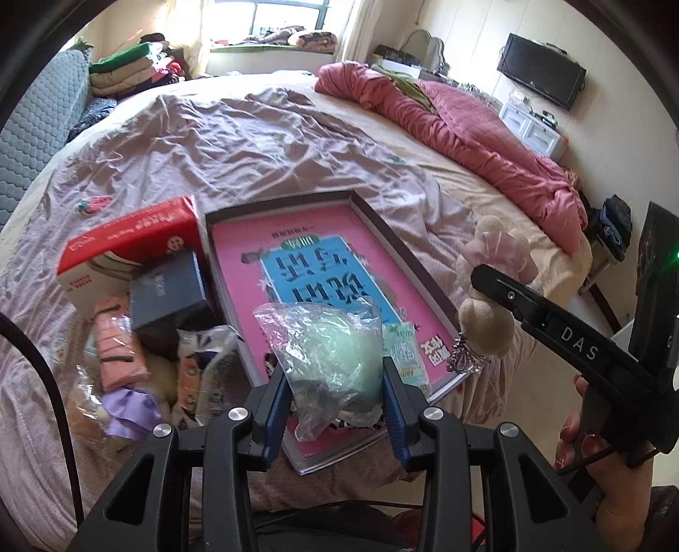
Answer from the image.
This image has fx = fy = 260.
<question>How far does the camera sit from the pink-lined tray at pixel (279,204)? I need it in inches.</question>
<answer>~13.3 in</answer>
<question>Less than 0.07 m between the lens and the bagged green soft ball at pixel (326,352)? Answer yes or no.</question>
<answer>no</answer>
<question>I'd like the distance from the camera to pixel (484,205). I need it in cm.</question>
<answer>~53.0 cm</answer>
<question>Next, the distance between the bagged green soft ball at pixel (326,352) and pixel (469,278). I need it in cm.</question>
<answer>~12.4 cm</answer>
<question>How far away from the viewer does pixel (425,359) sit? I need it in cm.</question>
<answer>~26.5 cm</answer>
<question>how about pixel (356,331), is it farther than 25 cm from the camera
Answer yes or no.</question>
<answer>no</answer>
